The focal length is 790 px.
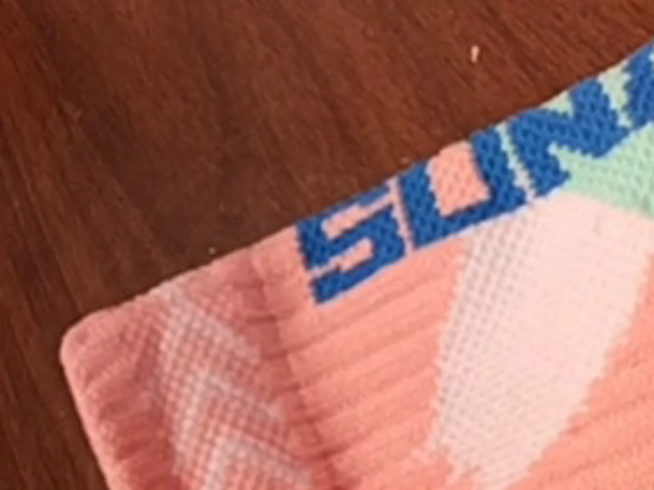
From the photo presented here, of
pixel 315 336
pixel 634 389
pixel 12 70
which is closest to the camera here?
pixel 634 389

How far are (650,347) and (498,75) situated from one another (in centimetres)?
4.5

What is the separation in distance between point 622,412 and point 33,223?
12.1 cm

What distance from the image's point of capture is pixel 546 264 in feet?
0.279

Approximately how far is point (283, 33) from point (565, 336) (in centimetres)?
7.2

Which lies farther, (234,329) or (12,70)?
(12,70)

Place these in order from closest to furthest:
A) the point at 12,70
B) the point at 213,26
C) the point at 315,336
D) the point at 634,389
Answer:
the point at 634,389 < the point at 315,336 < the point at 213,26 < the point at 12,70

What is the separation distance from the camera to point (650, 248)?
79 millimetres

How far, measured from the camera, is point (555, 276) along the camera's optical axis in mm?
84

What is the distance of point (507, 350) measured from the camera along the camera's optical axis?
0.086 meters

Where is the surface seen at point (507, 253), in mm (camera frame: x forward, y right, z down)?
(88, 20, 1)

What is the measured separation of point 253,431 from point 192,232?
4.3 centimetres

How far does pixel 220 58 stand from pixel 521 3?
0.054m

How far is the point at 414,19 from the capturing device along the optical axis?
0.114 m

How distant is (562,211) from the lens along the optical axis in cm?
8.5

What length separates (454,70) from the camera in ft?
0.357

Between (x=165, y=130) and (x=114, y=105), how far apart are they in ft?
0.055

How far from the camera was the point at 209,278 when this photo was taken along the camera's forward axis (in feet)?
0.341

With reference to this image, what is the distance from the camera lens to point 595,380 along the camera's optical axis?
0.263 feet

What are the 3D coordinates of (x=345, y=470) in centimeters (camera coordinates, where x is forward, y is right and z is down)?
(9.3, 0.2, 2.7)

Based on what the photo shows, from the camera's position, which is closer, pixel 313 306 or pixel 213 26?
pixel 313 306

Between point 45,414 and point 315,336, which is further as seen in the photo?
point 45,414

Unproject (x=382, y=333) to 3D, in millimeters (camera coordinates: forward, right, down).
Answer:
(94, 7, 11)
